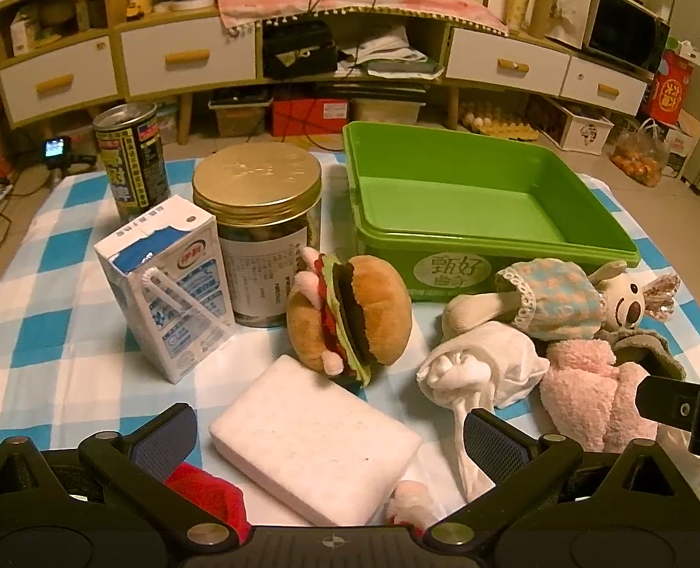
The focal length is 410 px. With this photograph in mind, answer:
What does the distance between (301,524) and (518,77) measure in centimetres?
138.0

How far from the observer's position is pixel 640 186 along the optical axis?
129.9 centimetres

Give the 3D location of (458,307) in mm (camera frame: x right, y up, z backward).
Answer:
(71, -15, -267)

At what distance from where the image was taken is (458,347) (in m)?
0.232

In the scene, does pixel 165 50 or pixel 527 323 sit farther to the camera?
pixel 165 50

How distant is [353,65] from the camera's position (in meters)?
1.057

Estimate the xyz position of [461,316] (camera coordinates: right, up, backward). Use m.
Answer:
(0.072, -0.020, -0.261)

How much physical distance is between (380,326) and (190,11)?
108.1cm

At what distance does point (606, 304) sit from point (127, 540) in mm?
319

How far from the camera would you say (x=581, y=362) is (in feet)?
0.784

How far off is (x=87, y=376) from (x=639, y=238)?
2.013 ft

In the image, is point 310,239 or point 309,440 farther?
point 310,239

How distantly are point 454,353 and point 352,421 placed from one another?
2.78 inches

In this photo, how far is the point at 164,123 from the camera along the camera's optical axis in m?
1.073

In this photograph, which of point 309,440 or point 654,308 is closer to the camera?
point 309,440

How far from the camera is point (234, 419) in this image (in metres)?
0.209

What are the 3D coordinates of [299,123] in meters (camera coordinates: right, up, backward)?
(-0.145, 0.473, -1.151)

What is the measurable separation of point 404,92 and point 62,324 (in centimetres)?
113.5

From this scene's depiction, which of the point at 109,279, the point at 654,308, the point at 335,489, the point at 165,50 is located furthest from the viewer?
the point at 165,50

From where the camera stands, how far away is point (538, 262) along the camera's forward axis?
269mm

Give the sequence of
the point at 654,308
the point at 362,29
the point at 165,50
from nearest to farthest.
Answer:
1. the point at 654,308
2. the point at 165,50
3. the point at 362,29

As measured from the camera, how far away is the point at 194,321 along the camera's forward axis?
24.9cm

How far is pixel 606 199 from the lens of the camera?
1.654 feet
